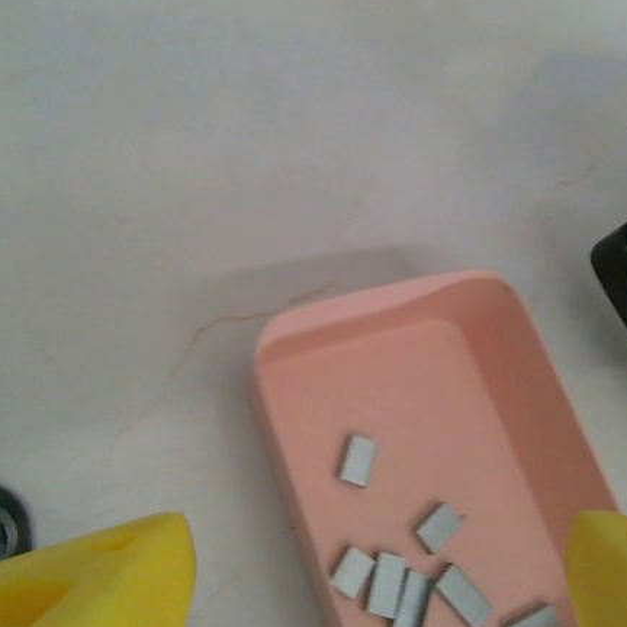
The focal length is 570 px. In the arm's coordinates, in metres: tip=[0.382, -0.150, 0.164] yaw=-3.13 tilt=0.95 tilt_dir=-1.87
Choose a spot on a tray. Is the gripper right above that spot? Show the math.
Tray: pixel (515, 359)
Going straight down, the gripper lands at: (230, 572)
Offset right in the picture ~ 0.120 m
Offset up in the picture ~ 0.094 m
Picture right, in the arm's axes = (cos(yaw), sin(yaw)) = (cos(-3.13), sin(-3.13)) = (-1.000, -0.012)
Picture up, in the arm's axes = (-sin(yaw), cos(yaw)) = (0.012, -1.000)
Move = offset right * picture right + offset up * picture up = 0.120 * (-1.000, -0.012) + 0.094 * (0.012, -1.000) = (-0.119, -0.095) m
Goal = tip + move = (0.382, -0.150) + (-0.119, -0.095) = (0.263, -0.245) m
Length of the move = sqrt((-0.119)**2 + (-0.095)**2) = 0.152 m
Lined up (within 0.02 m)? 0.152 >= 0.02, so no
